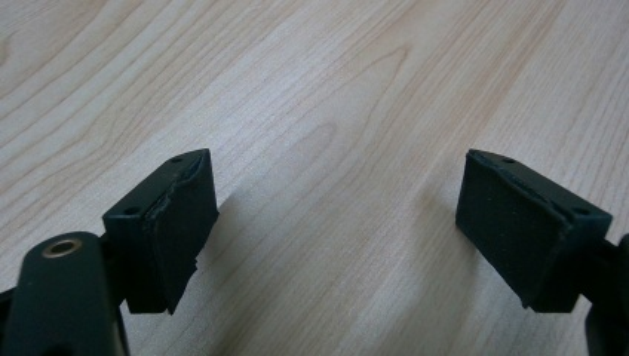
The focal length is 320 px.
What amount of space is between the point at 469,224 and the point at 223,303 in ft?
0.243

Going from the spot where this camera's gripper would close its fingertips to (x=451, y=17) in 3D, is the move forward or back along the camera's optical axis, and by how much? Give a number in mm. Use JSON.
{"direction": "forward", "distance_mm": 27}

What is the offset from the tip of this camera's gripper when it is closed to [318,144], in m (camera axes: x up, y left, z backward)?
(0.018, 0.009, -0.001)

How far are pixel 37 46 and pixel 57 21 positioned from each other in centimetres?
1.5

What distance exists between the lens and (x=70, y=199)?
0.104m

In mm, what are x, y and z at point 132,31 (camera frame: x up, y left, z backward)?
(62, 76, -135)

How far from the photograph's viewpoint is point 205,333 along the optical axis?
89mm

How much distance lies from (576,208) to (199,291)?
0.095m

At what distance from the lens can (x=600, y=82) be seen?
0.125 m

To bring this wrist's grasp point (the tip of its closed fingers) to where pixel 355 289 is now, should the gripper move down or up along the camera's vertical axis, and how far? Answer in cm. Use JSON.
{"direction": "down", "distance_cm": 2.6}

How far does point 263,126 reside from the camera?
116 mm

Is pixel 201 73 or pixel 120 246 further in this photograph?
pixel 201 73

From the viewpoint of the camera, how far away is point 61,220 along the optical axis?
0.102 metres

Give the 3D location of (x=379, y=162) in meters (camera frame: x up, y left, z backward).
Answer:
(0.005, -0.023, -0.110)

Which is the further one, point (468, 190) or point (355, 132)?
point (355, 132)

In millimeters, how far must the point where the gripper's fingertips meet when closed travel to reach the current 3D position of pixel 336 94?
40

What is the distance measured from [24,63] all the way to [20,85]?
11 millimetres

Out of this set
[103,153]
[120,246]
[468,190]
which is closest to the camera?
[120,246]

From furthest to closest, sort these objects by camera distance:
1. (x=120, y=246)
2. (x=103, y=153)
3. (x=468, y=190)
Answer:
(x=103, y=153) > (x=468, y=190) > (x=120, y=246)

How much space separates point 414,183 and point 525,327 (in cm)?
5.1

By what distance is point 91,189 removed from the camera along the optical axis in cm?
10.6

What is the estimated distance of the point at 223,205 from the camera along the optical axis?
4.09 inches

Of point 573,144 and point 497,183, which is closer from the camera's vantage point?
point 497,183

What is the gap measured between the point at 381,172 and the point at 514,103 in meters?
0.061

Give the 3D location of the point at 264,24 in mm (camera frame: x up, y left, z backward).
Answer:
(66, 21, -137)

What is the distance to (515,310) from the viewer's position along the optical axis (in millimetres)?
91

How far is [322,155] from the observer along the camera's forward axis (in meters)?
0.111
